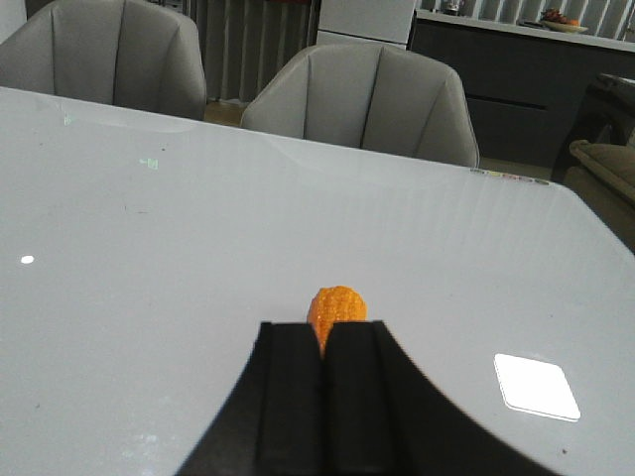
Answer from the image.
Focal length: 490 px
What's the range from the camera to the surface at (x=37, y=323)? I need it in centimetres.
36.9 cm

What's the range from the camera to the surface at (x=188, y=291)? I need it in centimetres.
43.5 cm

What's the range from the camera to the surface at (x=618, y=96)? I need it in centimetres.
184.8 cm

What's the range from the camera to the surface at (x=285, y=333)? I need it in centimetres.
11.2 cm

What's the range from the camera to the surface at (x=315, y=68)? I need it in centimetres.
103.0 cm

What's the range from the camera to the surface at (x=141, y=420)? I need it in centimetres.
30.8 cm

